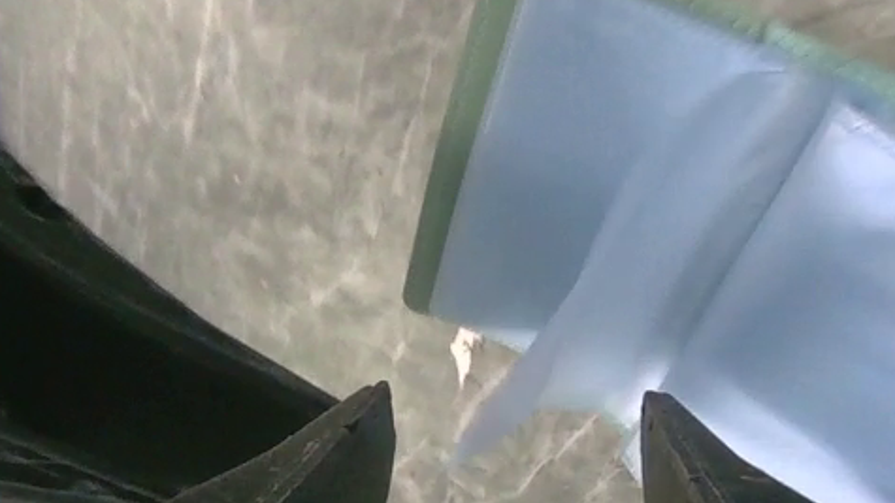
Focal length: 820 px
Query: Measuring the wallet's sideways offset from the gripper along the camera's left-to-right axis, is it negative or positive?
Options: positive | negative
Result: positive
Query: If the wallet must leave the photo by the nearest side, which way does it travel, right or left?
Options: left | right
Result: right
